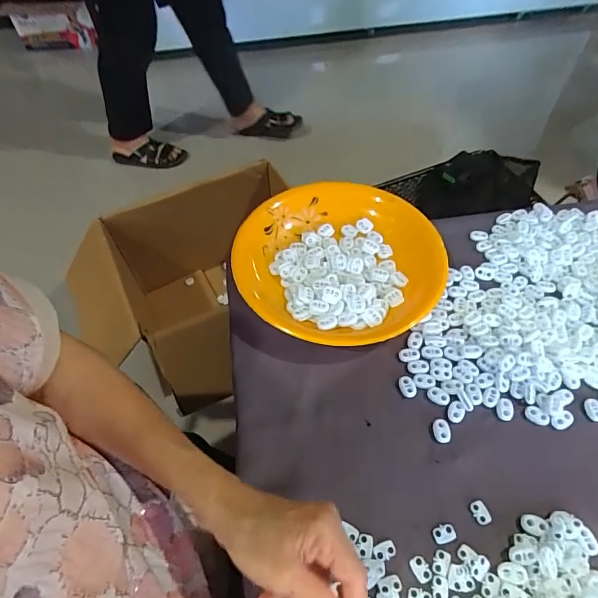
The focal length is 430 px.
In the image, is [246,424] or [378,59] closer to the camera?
[246,424]

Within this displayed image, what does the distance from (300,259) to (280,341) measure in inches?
4.11

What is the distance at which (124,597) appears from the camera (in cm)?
28.1

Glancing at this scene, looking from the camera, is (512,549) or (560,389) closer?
(512,549)

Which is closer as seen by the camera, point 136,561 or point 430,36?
point 136,561

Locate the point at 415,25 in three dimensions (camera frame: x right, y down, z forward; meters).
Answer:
(0.600, -1.400, 2.215)

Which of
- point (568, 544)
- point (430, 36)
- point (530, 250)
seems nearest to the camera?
point (568, 544)

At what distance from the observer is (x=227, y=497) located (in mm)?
305

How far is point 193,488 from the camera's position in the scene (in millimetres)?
318

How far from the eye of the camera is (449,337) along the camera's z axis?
469 mm

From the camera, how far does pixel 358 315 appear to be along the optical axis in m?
0.461

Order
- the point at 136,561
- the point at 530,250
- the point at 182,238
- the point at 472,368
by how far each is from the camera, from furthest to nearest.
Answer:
the point at 182,238 > the point at 530,250 > the point at 472,368 > the point at 136,561

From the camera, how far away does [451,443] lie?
1.328 feet

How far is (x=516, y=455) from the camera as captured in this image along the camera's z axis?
1.311 feet

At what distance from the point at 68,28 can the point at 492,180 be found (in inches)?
93.45

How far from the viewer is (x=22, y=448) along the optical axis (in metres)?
0.243

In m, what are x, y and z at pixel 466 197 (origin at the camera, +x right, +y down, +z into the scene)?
(0.345, -0.207, 0.878)

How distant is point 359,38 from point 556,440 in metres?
2.363

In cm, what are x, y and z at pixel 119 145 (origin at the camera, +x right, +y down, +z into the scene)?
(-66.7, -57.1, 160.5)

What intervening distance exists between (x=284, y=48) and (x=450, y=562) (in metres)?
2.481

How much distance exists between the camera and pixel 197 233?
1165 mm

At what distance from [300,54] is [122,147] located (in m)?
1.238

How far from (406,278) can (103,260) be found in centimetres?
65.2
